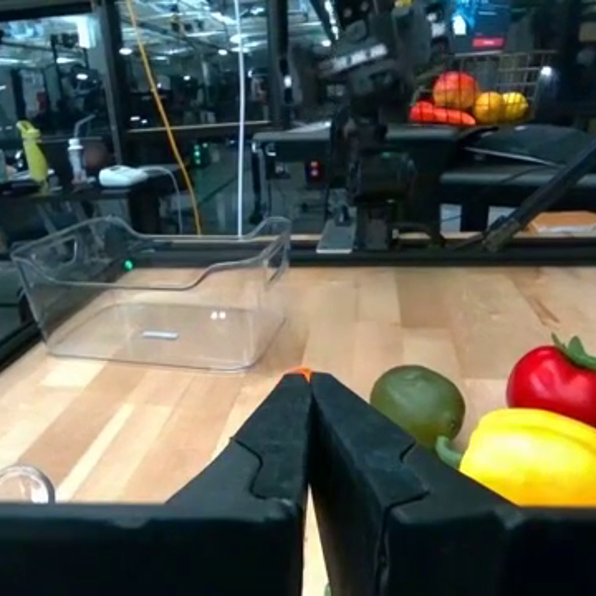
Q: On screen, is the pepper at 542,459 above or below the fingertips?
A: below
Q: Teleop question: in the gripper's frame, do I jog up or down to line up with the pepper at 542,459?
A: down
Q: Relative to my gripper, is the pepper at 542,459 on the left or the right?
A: right
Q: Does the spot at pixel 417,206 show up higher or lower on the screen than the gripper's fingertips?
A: higher
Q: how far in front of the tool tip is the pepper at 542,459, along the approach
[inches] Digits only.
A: 4.7
